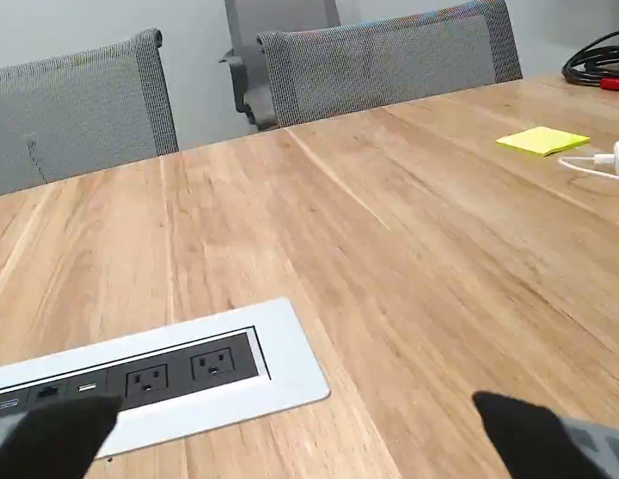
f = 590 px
(1) How much is the distance from the point at [134, 295] to the point at [463, 218], in cm? Reply in plain English.
Solution: My estimate is 29 cm.
(2) Tell me which of the point at [302, 297] and the point at [585, 332] sits nearer to the lens. Reply in plain English.
Solution: The point at [585, 332] is in front.
(3) What's the depth of the point at [134, 295] in this frame, in cm? Reply in plain English.
Solution: 47 cm or so.
(4) camera to the point at [463, 218] distance pls
Give it in cm. Reply in plain English.
Solution: It's about 52 cm away.
(5) Does the point at [219, 163] sit beyond the 40 cm mark from the camera? Write 1 for yes and 0 for no.
Solution: 1
(6) Distance of the point at [102, 114] from the lens, in cm? Reply in plain English.
Solution: Depth: 96 cm.
